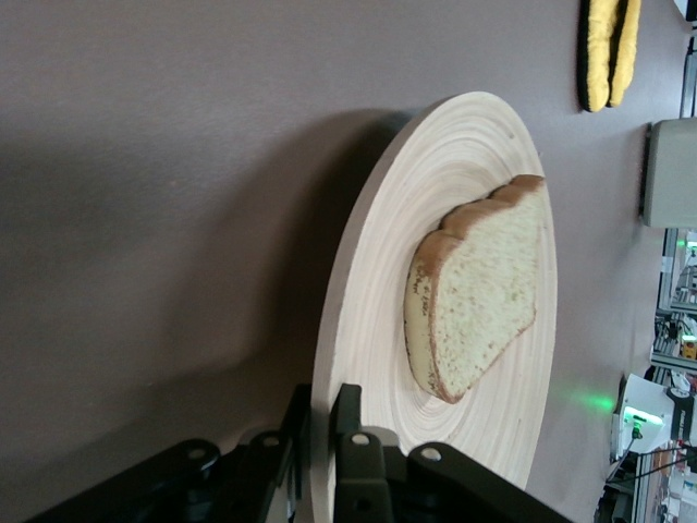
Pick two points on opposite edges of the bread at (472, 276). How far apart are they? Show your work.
True span ~ 12.3 cm
Edge pixels: (457, 401), (483, 198)
Span in the image = sqrt((483 - 457)**2 + (401 - 198)**2) = 205 px
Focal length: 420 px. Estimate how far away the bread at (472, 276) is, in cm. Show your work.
Depth = focal length * true span / span in the image = 420 * 12.3 / 205 = 25.2 cm
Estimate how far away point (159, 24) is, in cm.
14.0
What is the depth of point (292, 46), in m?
0.182
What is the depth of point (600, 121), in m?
0.614
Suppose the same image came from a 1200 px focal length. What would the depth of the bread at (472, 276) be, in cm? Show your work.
Depth = focal length * true span / span in the image = 1200 * 12.3 / 205 = 72.0 cm
